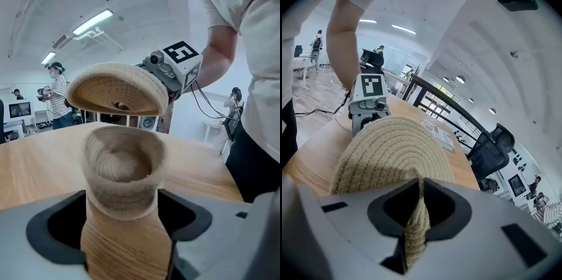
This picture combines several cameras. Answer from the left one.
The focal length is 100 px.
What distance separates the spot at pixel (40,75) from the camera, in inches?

104.9 in

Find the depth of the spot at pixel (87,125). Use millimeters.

608 mm

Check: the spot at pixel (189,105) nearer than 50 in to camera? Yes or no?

no

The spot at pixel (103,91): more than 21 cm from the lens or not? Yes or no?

no

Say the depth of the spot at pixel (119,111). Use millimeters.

185 mm

